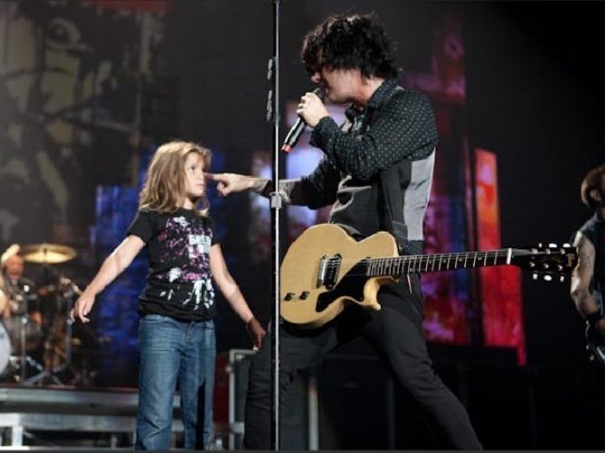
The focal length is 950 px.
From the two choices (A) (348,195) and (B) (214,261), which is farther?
(B) (214,261)

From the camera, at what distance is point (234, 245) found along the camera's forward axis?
8564 millimetres

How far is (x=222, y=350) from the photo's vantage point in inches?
314

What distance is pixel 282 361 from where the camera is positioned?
342 cm

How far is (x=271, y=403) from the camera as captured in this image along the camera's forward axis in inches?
126

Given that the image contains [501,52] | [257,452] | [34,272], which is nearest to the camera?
[257,452]

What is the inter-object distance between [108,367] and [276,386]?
5916 mm

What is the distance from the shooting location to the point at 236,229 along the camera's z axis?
8626mm

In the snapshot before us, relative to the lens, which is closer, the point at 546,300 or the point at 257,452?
the point at 257,452

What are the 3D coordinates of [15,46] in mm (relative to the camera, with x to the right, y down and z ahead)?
(-2698, -1693, 8897)

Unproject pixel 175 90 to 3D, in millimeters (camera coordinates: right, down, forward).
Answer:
(-1170, -1257, 8714)

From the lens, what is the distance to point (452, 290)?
847 centimetres

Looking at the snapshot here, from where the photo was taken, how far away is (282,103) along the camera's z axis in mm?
6469

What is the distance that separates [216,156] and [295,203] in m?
4.57

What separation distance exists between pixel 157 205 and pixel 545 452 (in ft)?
6.38

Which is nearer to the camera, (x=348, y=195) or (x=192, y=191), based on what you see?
(x=348, y=195)

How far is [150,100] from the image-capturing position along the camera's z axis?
897cm

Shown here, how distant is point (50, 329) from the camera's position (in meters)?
8.77

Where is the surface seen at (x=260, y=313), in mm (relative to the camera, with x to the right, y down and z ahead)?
(-263, 547, 5926)

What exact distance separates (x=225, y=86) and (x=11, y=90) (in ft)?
7.83

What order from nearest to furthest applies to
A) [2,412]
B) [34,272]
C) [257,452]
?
[257,452], [2,412], [34,272]

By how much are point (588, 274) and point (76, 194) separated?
18.0 ft

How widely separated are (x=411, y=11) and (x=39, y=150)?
3.85 m
